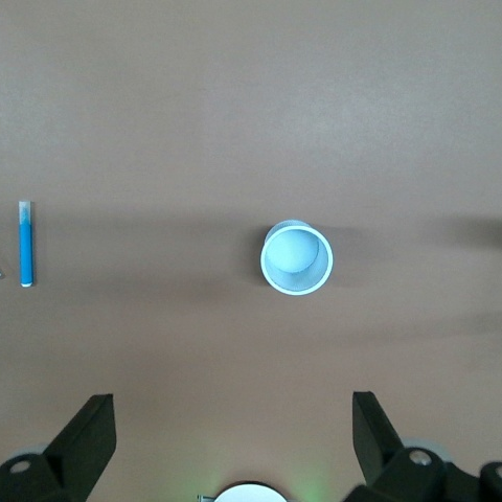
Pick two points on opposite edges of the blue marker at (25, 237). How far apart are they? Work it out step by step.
Physical size ≈ 13.0 cm
Opposite edges: (24, 201), (27, 286)
Size in the image = √((27 - 24)² + (286 - 201)²) = 85 px
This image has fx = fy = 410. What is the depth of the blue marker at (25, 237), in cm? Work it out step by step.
Distance = focal length · physical size / size in the image = 410 · 13.0 / 85 = 62.7 cm
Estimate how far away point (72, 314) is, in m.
0.64
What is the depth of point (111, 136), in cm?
57.4
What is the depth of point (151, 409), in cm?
66.7
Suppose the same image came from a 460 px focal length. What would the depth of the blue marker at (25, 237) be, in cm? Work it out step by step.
Distance = focal length · physical size / size in the image = 460 · 13.0 / 85 = 70.4 cm
